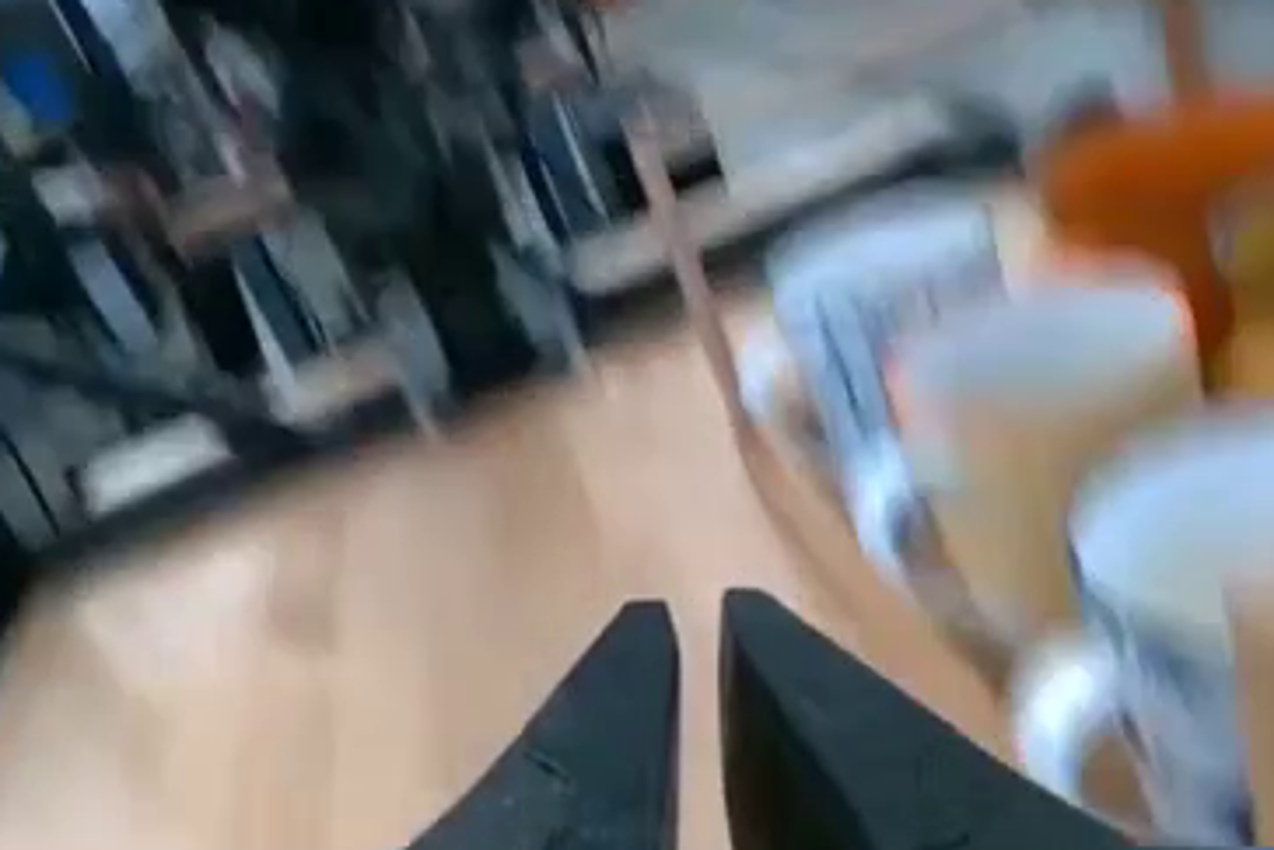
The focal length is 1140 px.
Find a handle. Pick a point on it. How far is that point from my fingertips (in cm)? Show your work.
Where the fingertips would meet: pixel (691, 664), depth ≈ 10.9 cm
Handle: pixel (1072, 666), depth ≈ 24.1 cm
Ahead = object depth − fingertip depth = 24.1 − 10.9 = 13.2 cm
Right of the fingertips ≈ 9.4 cm
Down from the fingertips ≈ 2.3 cm
Total distance = √(ahead² + right² + down²) = √(13.2² + 9.4² + 2.3²) = 16.4 cm
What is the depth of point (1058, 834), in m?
0.063
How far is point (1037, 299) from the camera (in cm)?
36.6
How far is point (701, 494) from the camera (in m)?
0.564
